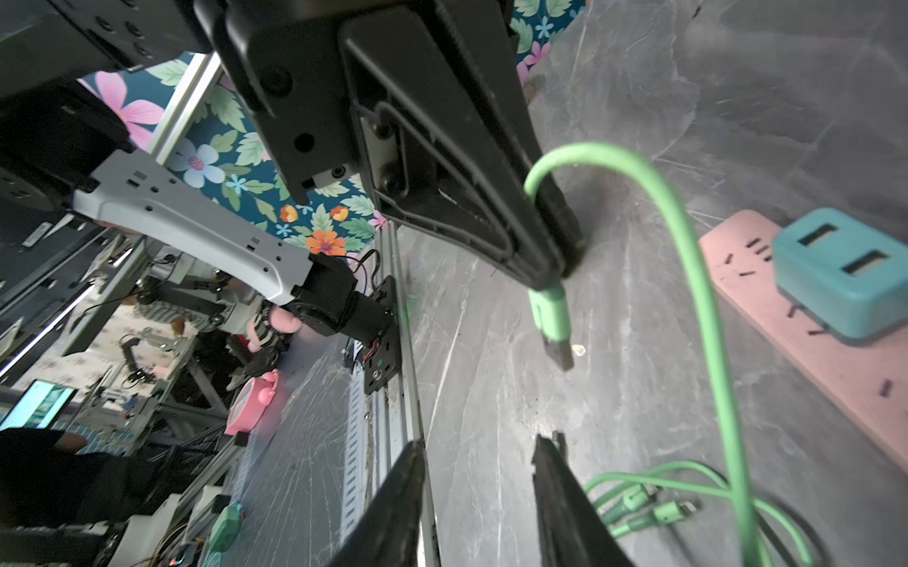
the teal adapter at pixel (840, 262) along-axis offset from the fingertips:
5.1 centimetres
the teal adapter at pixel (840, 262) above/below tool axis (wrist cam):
3.7 centimetres up
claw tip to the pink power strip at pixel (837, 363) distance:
17.4 centimetres
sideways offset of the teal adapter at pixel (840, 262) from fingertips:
14.3 centimetres right
